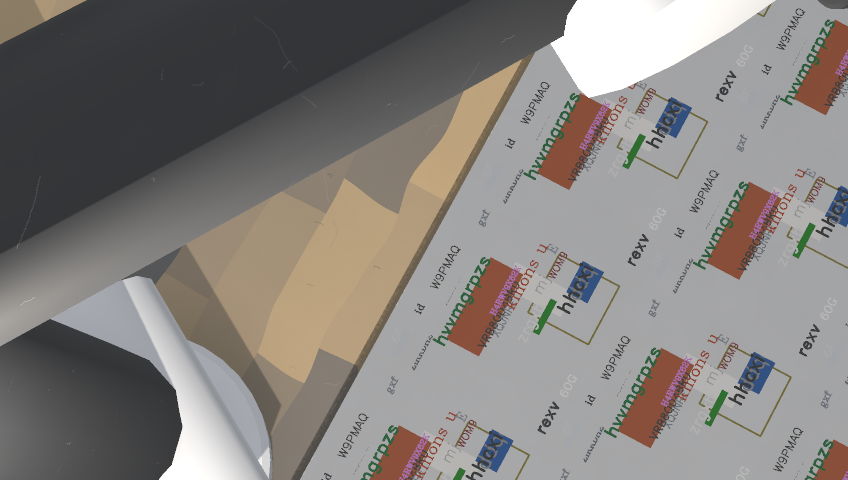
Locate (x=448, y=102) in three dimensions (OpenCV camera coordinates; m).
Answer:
(0.013, -0.075, 1.483)

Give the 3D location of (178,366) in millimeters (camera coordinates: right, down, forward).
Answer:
(-115, 59, 1278)

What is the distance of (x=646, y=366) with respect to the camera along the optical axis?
7.860 feet

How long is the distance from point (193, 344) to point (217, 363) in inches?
0.66

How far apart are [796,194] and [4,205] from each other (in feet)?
5.604

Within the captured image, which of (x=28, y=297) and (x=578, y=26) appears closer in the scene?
(x=28, y=297)

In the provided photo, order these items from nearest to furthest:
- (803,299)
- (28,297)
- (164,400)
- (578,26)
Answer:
(28,297), (578,26), (164,400), (803,299)

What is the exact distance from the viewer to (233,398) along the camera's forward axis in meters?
1.416

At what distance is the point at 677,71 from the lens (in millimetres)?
2447

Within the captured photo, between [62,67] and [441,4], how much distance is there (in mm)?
117

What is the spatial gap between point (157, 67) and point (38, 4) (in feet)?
2.332

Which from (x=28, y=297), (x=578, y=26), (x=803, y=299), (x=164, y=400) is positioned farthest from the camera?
(x=803, y=299)

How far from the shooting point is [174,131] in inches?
31.41

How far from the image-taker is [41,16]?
1491 millimetres

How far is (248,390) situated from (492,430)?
97.9cm

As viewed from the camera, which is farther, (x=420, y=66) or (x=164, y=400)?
(x=164, y=400)

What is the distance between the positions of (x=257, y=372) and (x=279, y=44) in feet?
2.166

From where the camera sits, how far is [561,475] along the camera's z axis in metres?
2.377

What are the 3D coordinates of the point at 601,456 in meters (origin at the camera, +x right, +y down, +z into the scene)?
(0.155, 0.190, 2.380)

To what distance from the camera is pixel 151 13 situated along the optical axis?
2.651ft

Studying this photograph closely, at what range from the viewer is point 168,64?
2.623ft

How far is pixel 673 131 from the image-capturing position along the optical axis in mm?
2437
